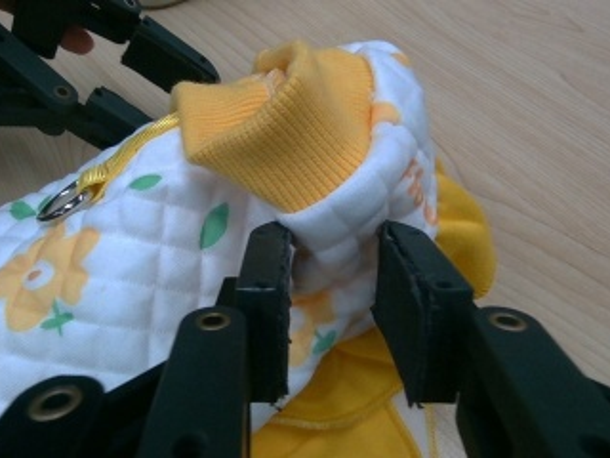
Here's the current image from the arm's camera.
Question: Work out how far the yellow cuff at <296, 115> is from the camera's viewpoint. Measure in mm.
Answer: ~89 mm.

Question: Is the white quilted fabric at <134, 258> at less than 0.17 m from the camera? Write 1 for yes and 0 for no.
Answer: 1

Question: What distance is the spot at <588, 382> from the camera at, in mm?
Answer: ~54 mm.

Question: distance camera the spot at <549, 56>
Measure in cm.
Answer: ~24.7 cm.

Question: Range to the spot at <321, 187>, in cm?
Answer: ~8.7 cm.

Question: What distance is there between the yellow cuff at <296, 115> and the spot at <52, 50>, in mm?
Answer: ~144 mm.

